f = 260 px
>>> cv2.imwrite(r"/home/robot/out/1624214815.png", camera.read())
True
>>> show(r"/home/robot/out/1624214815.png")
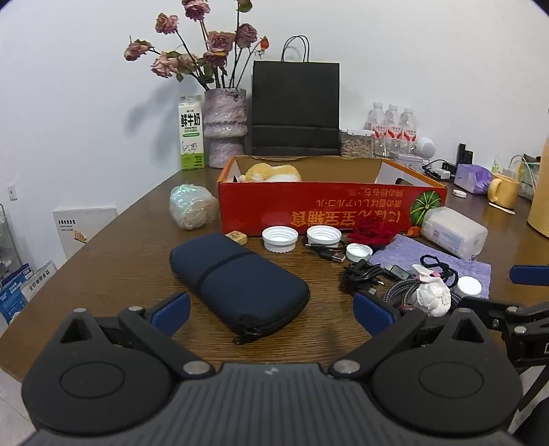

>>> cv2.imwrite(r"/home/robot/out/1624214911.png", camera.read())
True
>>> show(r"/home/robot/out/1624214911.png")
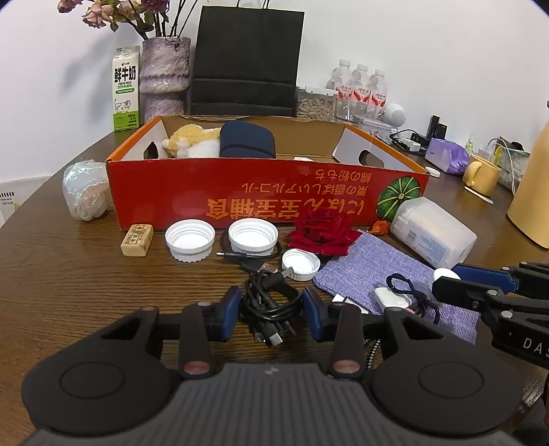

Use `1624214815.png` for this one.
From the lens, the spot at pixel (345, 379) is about 0.056 m away.
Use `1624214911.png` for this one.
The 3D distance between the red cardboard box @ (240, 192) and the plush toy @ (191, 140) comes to 0.161 m.
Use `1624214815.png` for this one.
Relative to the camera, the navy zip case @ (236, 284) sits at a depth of 0.196 m.
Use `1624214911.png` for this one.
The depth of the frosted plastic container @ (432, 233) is 0.215 m.
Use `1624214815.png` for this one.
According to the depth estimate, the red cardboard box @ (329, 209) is 0.317 m from the camera.
